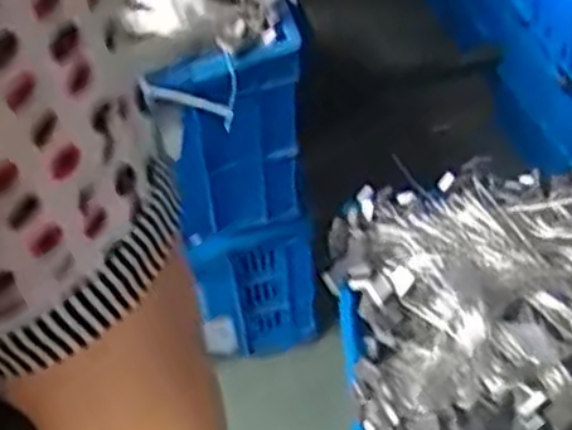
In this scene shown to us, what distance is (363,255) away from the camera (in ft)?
4.290

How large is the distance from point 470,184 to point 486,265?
0.622 feet

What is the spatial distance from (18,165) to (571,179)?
4.197 feet

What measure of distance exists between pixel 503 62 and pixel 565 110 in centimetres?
38.6

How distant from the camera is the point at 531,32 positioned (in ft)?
5.920

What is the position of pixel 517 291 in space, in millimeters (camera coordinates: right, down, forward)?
(320, 106, 1238)

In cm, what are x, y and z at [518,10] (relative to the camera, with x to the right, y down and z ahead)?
(47.0, -41.2, 184.4)

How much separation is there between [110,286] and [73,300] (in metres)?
0.012

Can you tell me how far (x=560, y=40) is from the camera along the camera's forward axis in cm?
165.5

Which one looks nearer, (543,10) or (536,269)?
(536,269)

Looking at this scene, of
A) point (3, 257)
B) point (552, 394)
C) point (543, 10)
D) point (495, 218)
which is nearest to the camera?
point (3, 257)

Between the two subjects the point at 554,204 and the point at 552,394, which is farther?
the point at 554,204

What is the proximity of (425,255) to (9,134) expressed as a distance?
1.073 meters

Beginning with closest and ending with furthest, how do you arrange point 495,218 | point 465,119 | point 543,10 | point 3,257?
1. point 3,257
2. point 495,218
3. point 543,10
4. point 465,119

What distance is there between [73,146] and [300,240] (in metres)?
1.241

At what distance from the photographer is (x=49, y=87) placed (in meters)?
0.253

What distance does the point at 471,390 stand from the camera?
1.037 meters

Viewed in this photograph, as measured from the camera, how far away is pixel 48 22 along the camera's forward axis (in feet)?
0.801

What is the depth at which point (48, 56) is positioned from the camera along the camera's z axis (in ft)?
0.818

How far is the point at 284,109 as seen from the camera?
4.320 ft

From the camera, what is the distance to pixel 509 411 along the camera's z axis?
3.241 feet

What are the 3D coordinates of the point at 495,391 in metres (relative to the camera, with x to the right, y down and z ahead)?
(0.248, 0.209, 1.054)

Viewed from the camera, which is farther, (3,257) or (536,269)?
(536,269)
